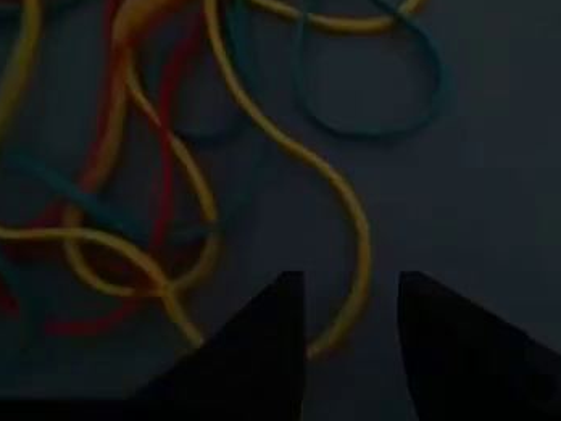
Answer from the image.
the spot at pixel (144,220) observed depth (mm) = 128
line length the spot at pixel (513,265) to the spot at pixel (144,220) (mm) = 88
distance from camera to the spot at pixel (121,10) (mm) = 134
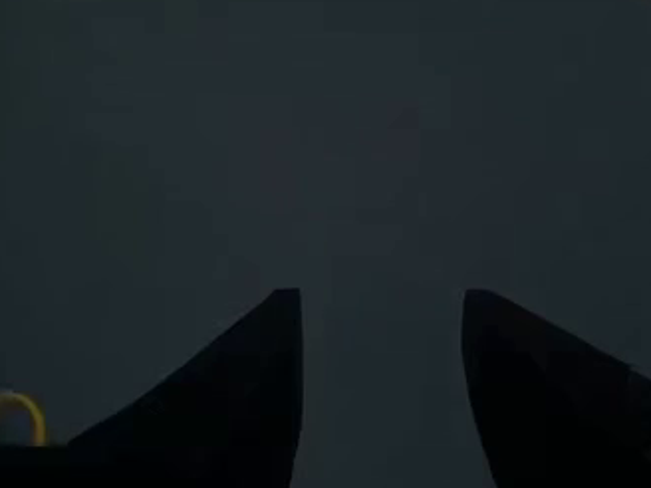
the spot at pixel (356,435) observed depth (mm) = 214
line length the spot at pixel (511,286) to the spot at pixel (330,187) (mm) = 68
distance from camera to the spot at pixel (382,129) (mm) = 219
